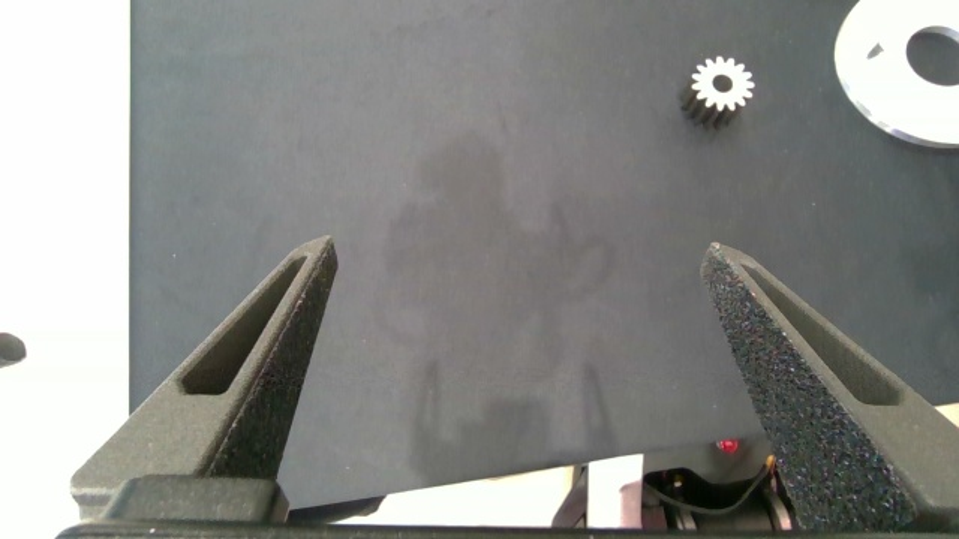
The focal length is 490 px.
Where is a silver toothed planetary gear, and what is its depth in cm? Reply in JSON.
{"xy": [717, 92], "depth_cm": 34.1}
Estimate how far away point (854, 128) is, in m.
0.358
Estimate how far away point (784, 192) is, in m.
0.351
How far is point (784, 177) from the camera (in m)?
0.353
